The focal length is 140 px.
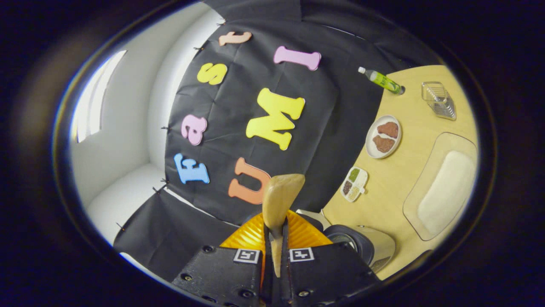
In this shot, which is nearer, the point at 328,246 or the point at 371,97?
the point at 328,246

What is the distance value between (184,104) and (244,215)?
1.008 metres

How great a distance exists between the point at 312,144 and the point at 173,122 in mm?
1025

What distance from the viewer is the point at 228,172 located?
0.850 m

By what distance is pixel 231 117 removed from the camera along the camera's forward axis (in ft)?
2.542

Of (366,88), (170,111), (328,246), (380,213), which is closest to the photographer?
(328,246)

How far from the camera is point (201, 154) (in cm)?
85.0

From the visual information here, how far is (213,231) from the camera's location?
29.56 inches

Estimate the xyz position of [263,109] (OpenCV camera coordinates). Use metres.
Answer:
(-0.049, -0.314, 0.765)

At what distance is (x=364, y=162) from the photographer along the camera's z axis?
0.569 meters

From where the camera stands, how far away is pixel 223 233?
763 mm

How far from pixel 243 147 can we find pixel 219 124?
0.742ft

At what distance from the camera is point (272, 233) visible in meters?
0.106

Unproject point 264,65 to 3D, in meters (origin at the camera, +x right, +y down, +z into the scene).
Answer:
(-0.049, -0.640, 0.666)

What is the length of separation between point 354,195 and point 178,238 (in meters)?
1.098

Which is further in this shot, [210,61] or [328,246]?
[210,61]

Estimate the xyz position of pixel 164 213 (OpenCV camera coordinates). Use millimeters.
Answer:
(-828, 495, 704)

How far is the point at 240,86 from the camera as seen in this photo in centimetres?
72.9

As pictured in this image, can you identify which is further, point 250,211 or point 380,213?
point 250,211

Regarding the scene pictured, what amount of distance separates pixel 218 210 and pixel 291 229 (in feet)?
3.160

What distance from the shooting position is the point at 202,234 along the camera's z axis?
2.302 ft

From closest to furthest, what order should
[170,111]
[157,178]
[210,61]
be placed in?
[210,61]
[170,111]
[157,178]

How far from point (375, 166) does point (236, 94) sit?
87.5 centimetres
